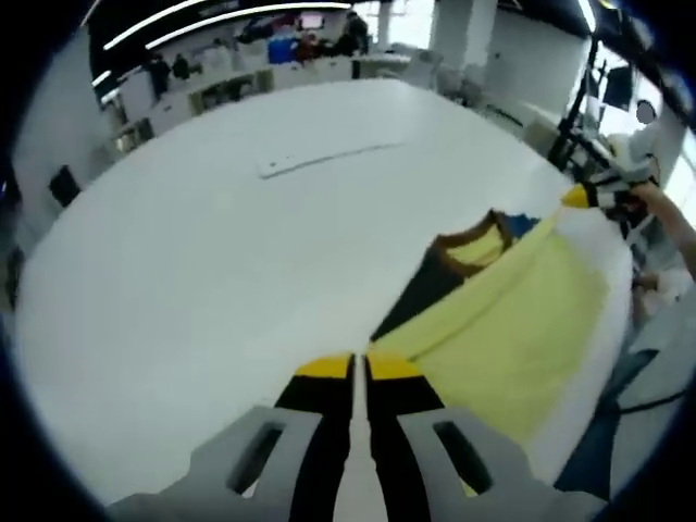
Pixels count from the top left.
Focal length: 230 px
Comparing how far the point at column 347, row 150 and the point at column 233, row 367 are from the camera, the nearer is the point at column 233, row 367.
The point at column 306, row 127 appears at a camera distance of 44.1 centimetres.
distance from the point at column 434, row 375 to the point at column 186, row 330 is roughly 24.0 centimetres
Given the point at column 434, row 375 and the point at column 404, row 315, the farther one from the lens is the point at column 404, row 315.
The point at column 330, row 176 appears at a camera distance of 32.6 centimetres.
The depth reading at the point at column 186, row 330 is 18.0 centimetres.
